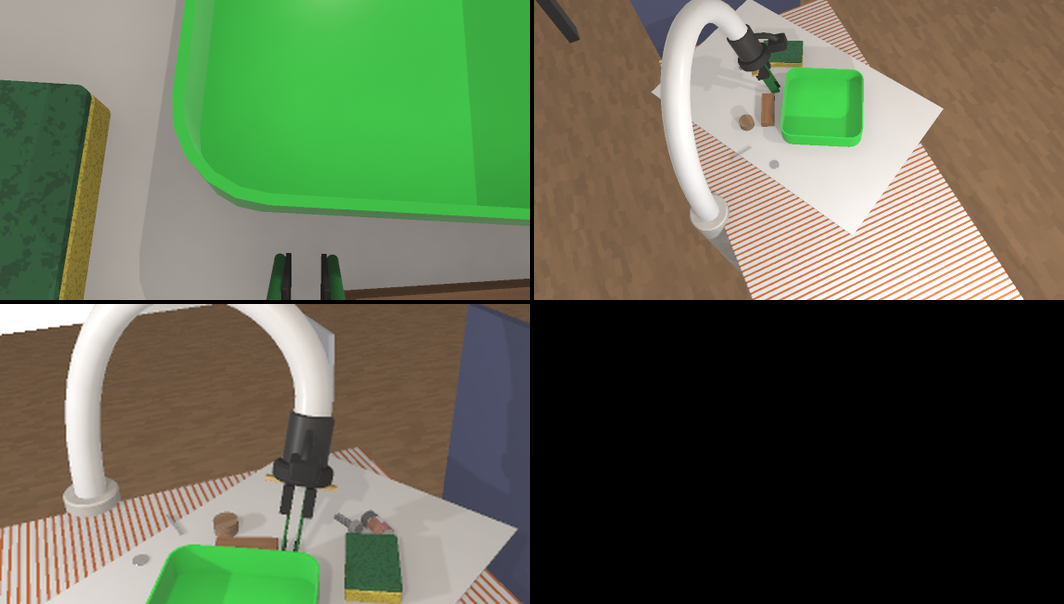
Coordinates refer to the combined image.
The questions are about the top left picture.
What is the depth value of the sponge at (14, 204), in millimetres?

~126 mm

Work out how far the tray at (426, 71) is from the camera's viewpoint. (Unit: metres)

~0.168 m

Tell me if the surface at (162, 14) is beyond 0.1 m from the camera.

Yes

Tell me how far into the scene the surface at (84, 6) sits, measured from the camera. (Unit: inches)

~6.7 in

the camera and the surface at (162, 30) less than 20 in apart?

Yes

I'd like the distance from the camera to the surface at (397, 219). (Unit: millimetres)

~157 mm

